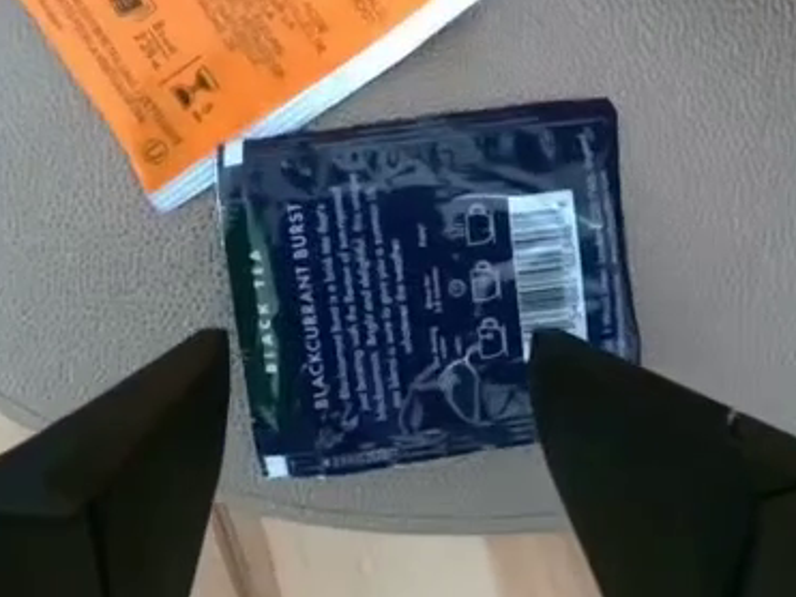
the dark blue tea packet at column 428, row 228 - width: 6.9 cm.
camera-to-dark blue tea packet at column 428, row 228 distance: 12.1 cm.
